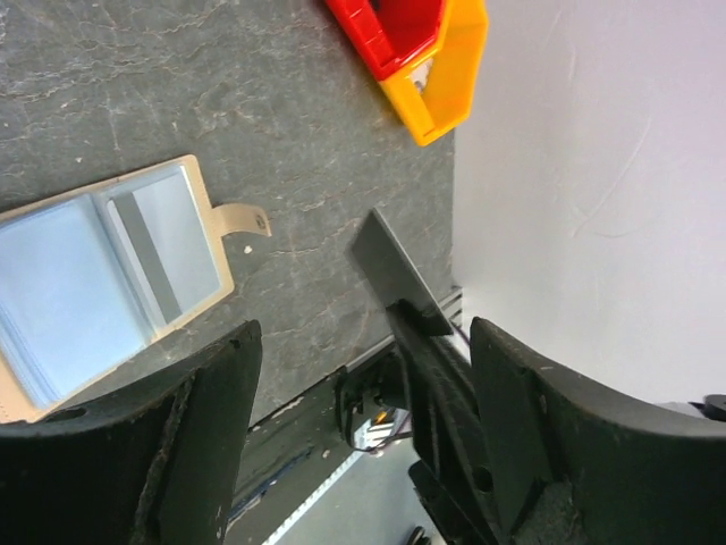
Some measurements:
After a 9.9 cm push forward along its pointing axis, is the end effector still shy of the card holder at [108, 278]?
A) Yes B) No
B
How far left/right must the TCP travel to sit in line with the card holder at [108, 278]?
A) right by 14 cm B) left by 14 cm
B
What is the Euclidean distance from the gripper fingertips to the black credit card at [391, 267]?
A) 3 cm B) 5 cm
B
